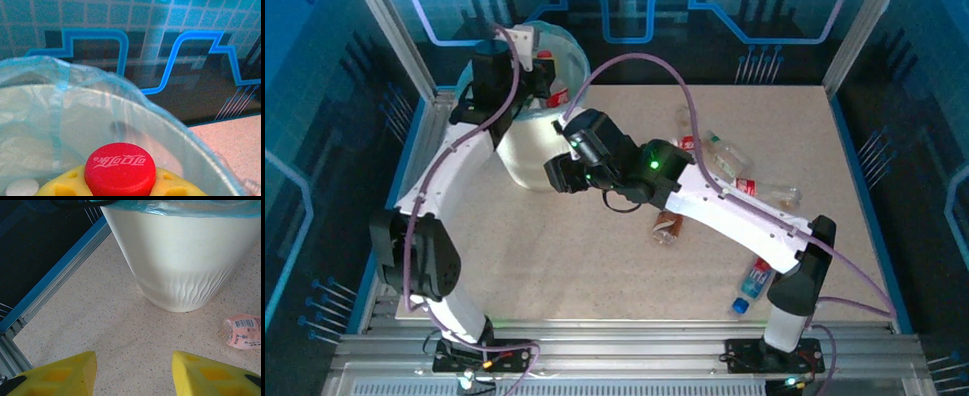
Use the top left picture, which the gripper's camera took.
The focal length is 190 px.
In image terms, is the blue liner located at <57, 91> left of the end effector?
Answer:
Yes.
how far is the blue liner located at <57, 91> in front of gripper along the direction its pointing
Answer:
9.4 cm.
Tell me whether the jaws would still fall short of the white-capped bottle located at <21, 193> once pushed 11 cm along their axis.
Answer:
No.
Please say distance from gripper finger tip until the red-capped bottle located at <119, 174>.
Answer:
2.4 cm.
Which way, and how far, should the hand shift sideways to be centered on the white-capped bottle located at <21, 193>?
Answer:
11.2 cm left.
